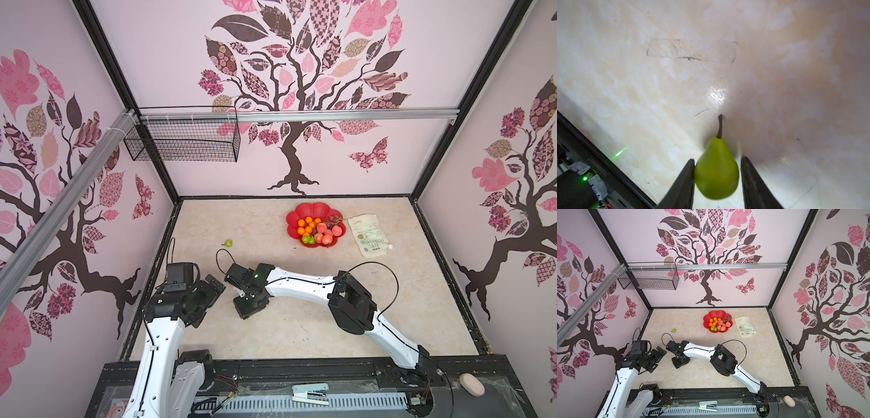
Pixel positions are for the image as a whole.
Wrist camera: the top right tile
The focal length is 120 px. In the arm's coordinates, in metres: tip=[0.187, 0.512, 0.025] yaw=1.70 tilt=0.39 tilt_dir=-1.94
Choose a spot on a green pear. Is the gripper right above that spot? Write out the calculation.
Green pear: pixel (716, 172)
Spot straight below the gripper: (717, 164)
Error right in the image ≈ 0.007 m
Error up in the image ≈ 0.012 m, ignoring height (the point only appears below the landing spot because of the viewpoint)
Image right, in the arm's axes = (cos(yaw), sin(yaw)) = (cos(1.70), sin(1.70)) = (-0.129, 0.992)
Image up, in the arm's axes = (-sin(yaw), cos(yaw)) = (-0.992, -0.129)
Move = error right · image right + error up · image up = 0.007 · (-0.129, 0.992) + 0.012 · (-0.992, -0.129) = (-0.013, 0.005) m
Target = tip + move = (0.187, 0.512) + (-0.013, 0.005) = (0.174, 0.517) m
Distance to move = √((-0.013)² + 0.005²) = 0.014 m
Lined up (within 0.02 m)? 0.014 < 0.02, so yes
